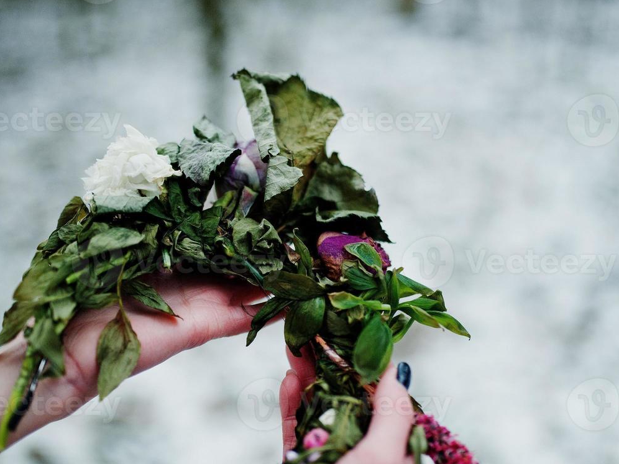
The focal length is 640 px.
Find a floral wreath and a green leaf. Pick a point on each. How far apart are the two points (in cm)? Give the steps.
Floral wreath: pixel (258, 245), depth ~ 40.5 cm
Green leaf: pixel (288, 116), depth ~ 44.0 cm
Difference across the image ~ 9.3 cm
Depth difference = 44.0 - 40.5 = 3.5 cm
Total distance = sqrt(difference across the image**2 + depth difference**2) = sqrt(9.3**2 + 3.5**2) = 9.9 cm
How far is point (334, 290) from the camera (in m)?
0.41
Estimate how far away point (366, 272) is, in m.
0.40
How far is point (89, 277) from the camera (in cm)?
37.8
